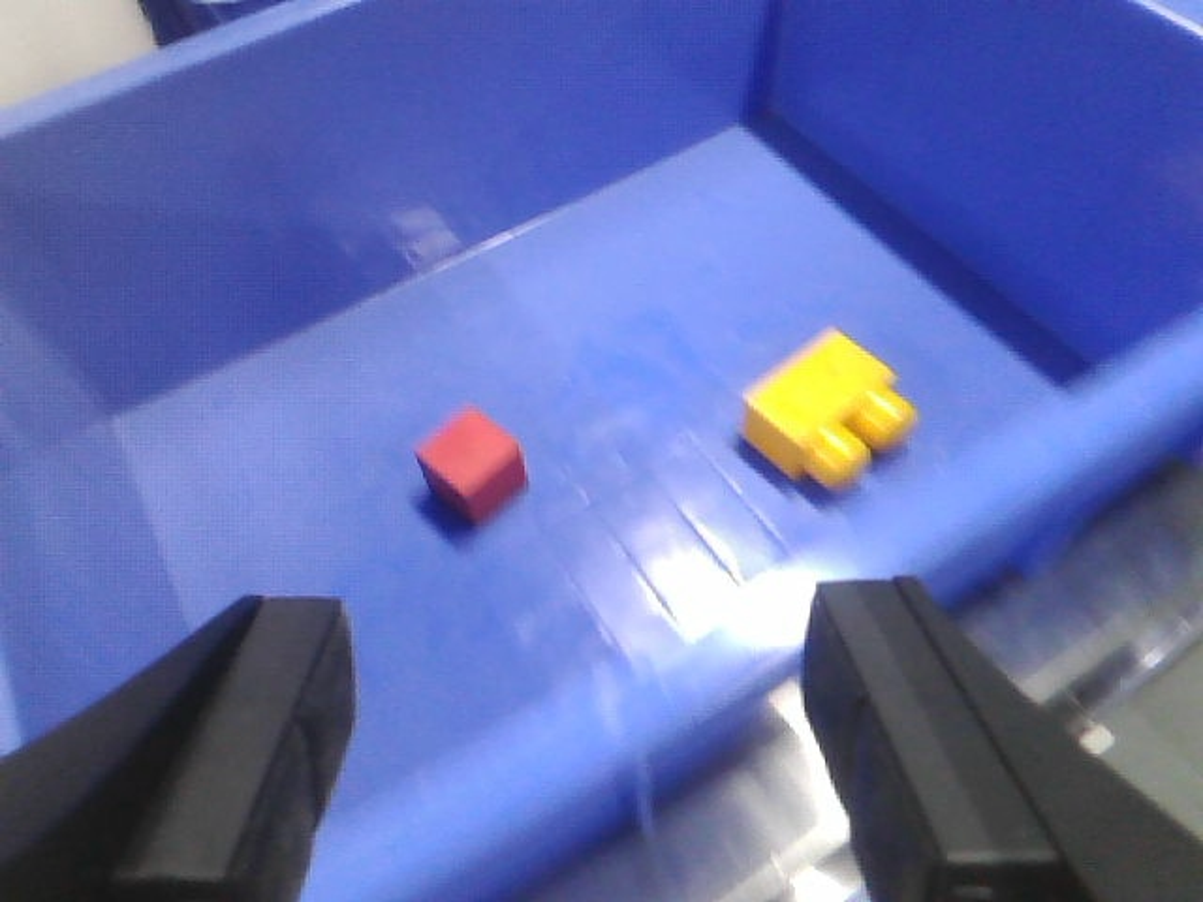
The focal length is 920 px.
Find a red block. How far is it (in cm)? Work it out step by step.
Pixel: (470, 461)
Edge pixels: (441, 429), (506, 501)
Size in pixels = sqrt((506 - 441)**2 + (501 - 429)**2) = 97 px
Real size ~ 4.5 cm
Distance from the camera = focal length * real size / size in pixels = 920 * 4.5 / 97 = 42.7 cm
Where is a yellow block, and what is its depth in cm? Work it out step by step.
Pixel: (824, 408)
Edge pixels: (771, 460), (885, 365)
Size in pixels = sqrt((885 - 771)**2 + (460 - 365)**2) = 148 px
Real size ~ 6.7 cm
Distance from the camera = focal length * real size / size in pixels = 920 * 6.7 / 148 = 41.6 cm
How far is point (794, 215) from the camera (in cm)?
53.4
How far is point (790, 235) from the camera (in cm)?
52.6
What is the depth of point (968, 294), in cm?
48.1
